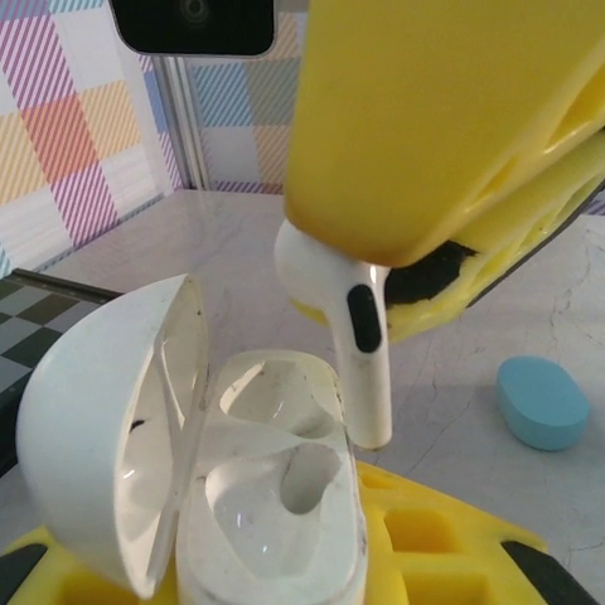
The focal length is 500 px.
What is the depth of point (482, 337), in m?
0.37
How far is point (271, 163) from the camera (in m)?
0.76
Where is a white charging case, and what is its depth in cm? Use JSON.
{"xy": [250, 504], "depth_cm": 5.6}
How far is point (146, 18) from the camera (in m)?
0.12
